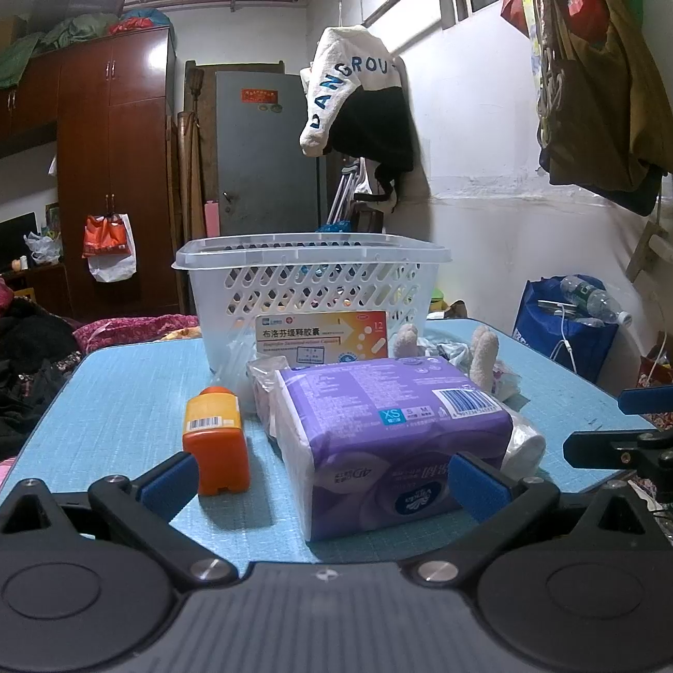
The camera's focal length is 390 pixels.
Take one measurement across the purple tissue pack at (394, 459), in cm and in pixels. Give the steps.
Real size ≈ 10.2 cm
Opposite edges: (375, 359), (406, 523)
Size in pixels = sqrt((406 - 375)^2 + (523 - 359)^2) = 167 px
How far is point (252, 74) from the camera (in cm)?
219.1
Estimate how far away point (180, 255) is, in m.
0.332
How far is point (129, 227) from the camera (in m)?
2.108
